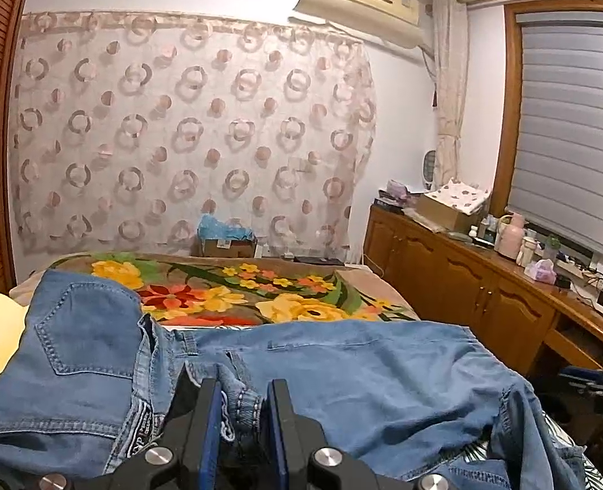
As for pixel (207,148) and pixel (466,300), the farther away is pixel (207,148).
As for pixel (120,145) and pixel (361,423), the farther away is pixel (120,145).
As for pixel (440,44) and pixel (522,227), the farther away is pixel (440,44).
